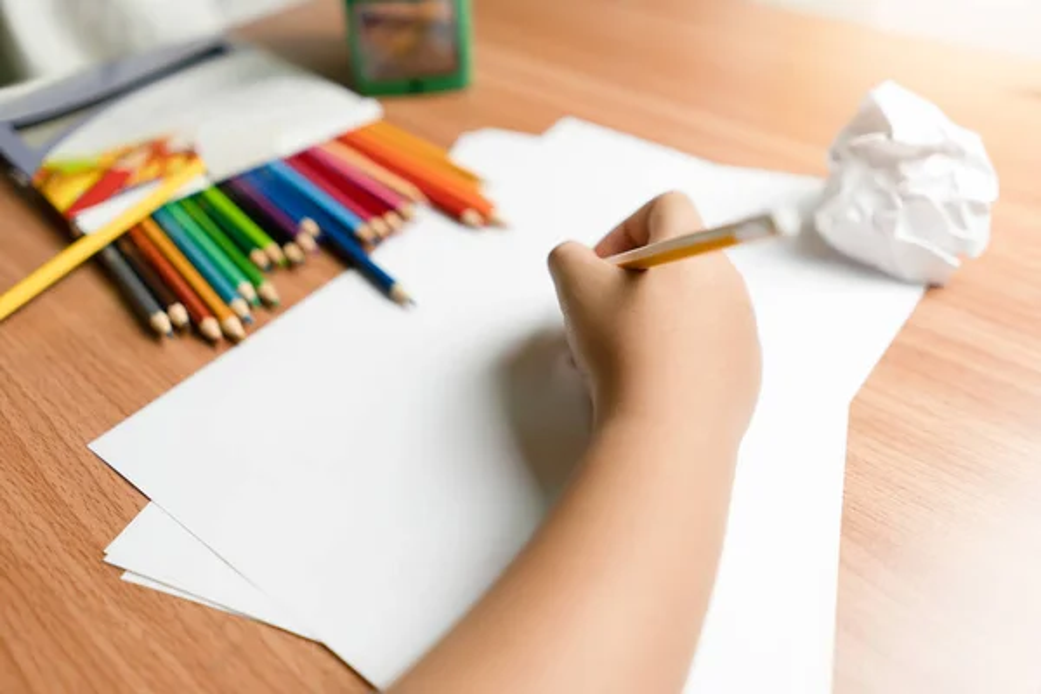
* **the crumpled paper ball width, estimated:** 0.08 m
* **dist the orange pencil @ [429, 181] to the colored pencil @ [710, 240]:** 0.23 m
* **the crumpled paper ball z-depth:** 0.59 m
